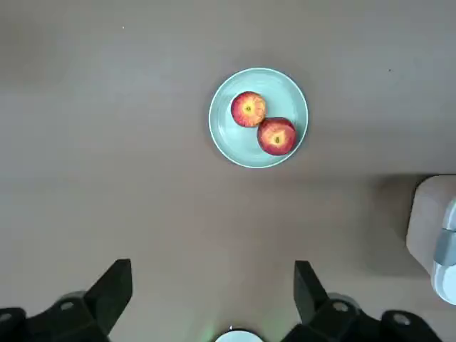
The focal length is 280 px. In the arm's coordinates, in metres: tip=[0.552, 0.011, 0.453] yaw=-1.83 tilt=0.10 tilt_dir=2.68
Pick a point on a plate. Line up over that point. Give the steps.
Plate: at (226, 146)
Going straight down, the gripper lands at: (233, 151)
Error right in the picture ≈ -0.014 m
Error up in the picture ≈ 0.012 m
Picture right, in the arm's axes = (cos(yaw), sin(yaw)) = (cos(-1.83), sin(-1.83)) = (-0.256, -0.967)
Picture up, in the arm's axes = (-sin(yaw), cos(yaw)) = (0.967, -0.256)
Move = error right × picture right + error up × picture up = -0.014 × (-0.256, -0.967) + 0.012 × (0.967, -0.256) = (0.015, 0.010) m
Target = tip + move = (0.552, 0.011) + (0.015, 0.010) = (0.567, 0.021) m
Length of the move = √(0.015² + 0.010²) = 0.018 m
Lined up before the move (within 0.02 m)? 0.018 < 0.02, so yes
